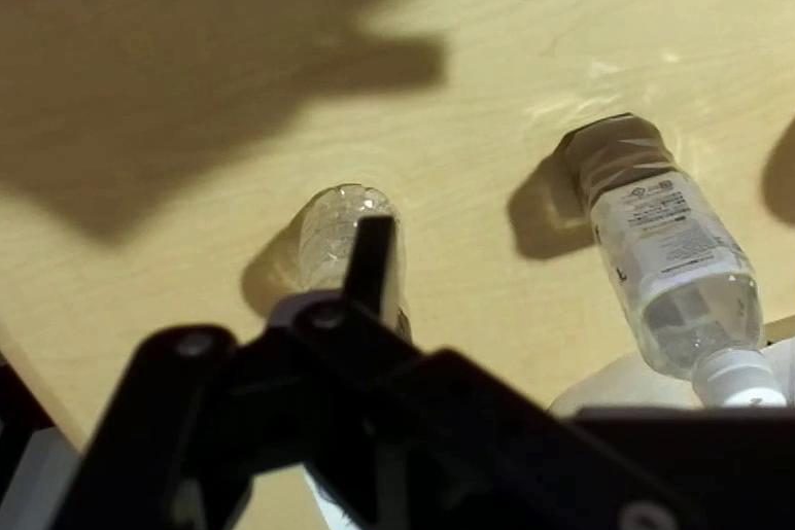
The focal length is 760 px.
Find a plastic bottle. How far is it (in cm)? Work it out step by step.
Position in the image: (678, 261)
Edge pixels: (617, 292), (736, 244)
Size in the image = sqrt((736 - 617)^2 + (292 - 244)^2) = 128 px
Physical size ≈ 5.8 cm
Depth = focal length * physical size / size in the image = 760 * 5.8 / 128 = 34.4 cm
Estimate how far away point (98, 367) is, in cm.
52.7
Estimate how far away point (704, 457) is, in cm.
9.0
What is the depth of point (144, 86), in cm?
43.2
